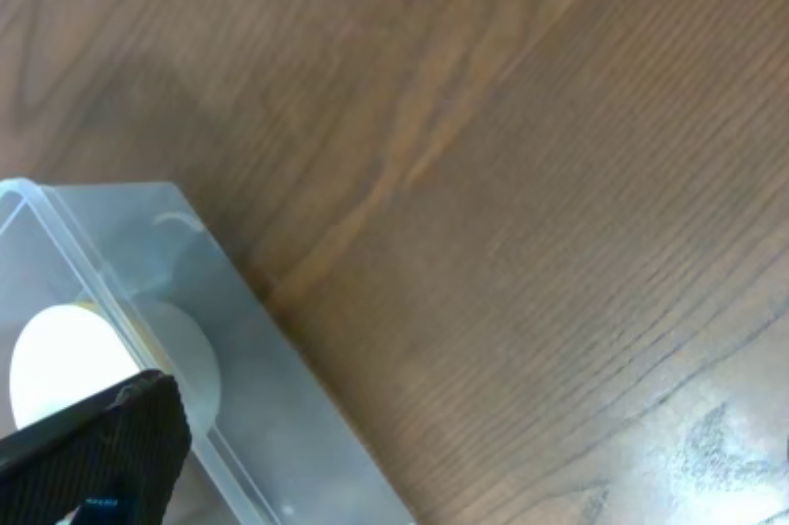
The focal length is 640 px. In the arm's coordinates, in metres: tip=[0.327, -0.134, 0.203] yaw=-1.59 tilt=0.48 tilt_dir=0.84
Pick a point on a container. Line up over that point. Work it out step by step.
Container: at (44, 267)
Going straight down, the gripper lands at: (650, 223)
Gap right in the picture: about -0.342 m
Gap up in the picture: about -0.042 m
Picture right, in the arm's axes = (cos(yaw), sin(yaw)) = (cos(-1.59), sin(-1.59)) = (-0.019, -1.000)
Picture up, in the arm's axes = (-sin(yaw), cos(yaw)) = (1.000, -0.019)
Move = gap right * picture right + gap up * picture up = -0.342 * (-0.019, -1.000) + (-0.042) * (1.000, -0.019) = (-0.036, 0.343) m
Target = tip + move = (0.327, -0.134) + (-0.036, 0.343) = (0.291, 0.209) m
Distance to move = sqrt((-0.036)^2 + 0.343^2) = 0.345 m
Lined up before moving (within 0.02 m)? 0.345 >= 0.02, so no
